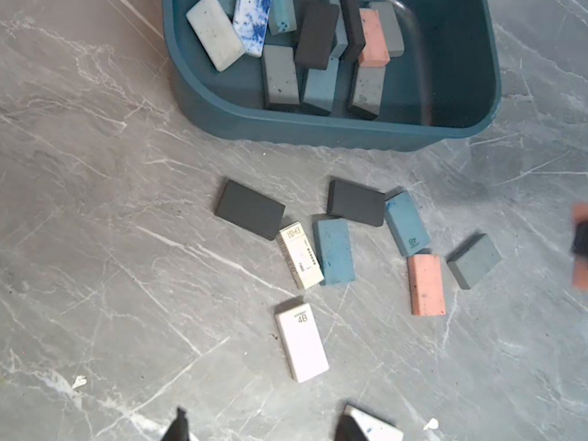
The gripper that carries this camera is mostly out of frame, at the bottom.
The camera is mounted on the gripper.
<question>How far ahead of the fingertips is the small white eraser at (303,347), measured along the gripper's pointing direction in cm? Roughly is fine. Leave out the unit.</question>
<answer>14</answer>
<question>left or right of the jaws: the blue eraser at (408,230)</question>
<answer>right</answer>
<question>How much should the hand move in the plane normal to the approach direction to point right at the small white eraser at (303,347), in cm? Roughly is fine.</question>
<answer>right 3; down 10</answer>
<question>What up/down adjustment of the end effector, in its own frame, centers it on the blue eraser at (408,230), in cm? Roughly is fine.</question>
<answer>down 6</answer>
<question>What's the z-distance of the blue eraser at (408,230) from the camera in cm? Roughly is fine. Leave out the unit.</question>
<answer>31</answer>
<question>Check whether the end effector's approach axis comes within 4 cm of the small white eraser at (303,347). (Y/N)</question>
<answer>N</answer>
